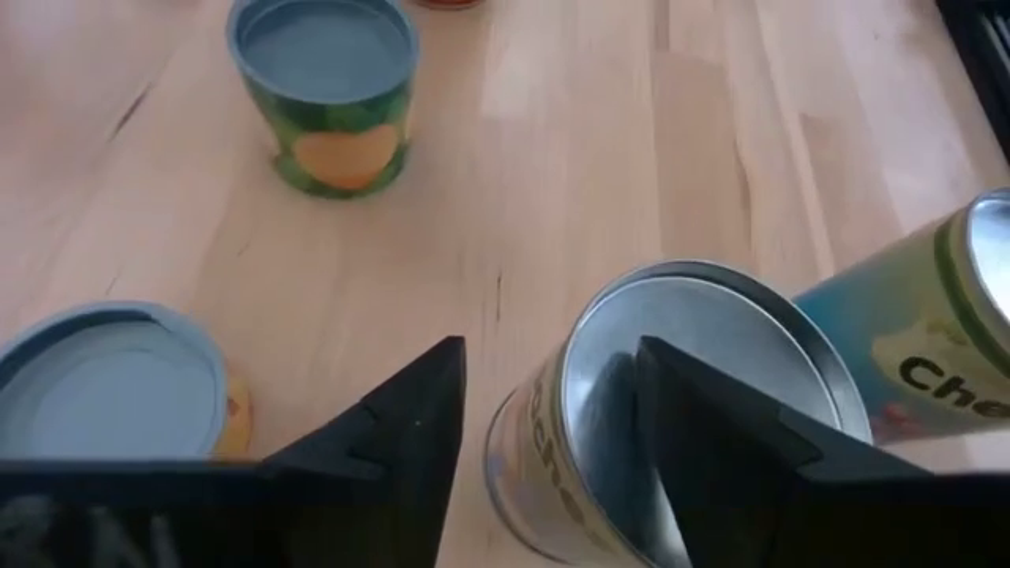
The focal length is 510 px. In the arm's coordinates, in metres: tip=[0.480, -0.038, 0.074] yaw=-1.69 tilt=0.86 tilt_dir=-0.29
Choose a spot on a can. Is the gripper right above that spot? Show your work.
Can: pixel (579, 502)
Spot straight below the gripper: (555, 370)
Error right in the picture ≈ 0.005 m
Error up in the picture ≈ -0.026 m
Picture right, in the arm's axes = (cos(yaw), sin(yaw)) = (cos(-1.69), sin(-1.69)) = (-0.119, -0.993)
Picture up, in the arm's axes = (-sin(yaw), cos(yaw)) = (0.993, -0.119)
Move = error right × picture right + error up × picture up = 0.005 × (-0.119, -0.993) + (-0.026) × (0.993, -0.119) = (-0.026, -0.002) m
Goal = tip + move = (0.480, -0.038) + (-0.026, -0.002) = (0.454, -0.040) m
Distance to move = √((-0.026)² + (-0.002)²) = 0.026 m
Lined up (within 0.02 m)? 0.026 ≥ 0.02, so no
